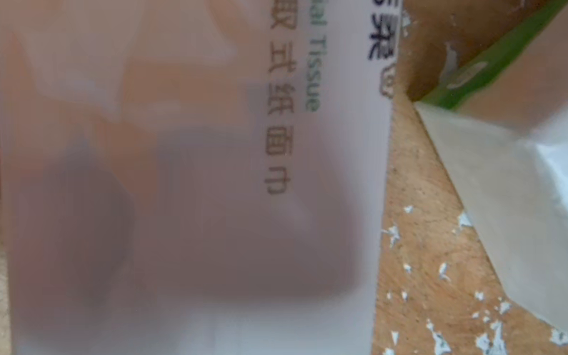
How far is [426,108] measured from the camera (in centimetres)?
17.2

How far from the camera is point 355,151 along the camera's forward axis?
0.110 meters

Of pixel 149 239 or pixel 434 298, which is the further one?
pixel 434 298

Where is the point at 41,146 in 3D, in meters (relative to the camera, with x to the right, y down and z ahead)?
(-0.045, -0.005, 0.083)

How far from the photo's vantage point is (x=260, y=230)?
0.345ft

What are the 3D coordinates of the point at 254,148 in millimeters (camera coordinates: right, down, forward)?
(-7, -6, 100)

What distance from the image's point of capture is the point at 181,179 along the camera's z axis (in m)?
0.095

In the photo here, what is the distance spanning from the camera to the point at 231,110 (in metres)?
0.095

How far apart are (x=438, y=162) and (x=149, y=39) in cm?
13.1

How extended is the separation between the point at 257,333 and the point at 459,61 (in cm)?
11.9

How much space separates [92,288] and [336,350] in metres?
0.060

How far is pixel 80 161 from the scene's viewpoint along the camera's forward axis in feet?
0.283

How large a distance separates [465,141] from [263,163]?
8.4cm

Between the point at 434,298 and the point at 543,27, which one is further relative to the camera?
the point at 434,298

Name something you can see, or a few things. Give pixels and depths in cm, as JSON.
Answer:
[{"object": "white pack", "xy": [191, 196], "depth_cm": 9.7}]

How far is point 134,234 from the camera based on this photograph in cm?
9.4

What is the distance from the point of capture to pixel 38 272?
3.49 inches
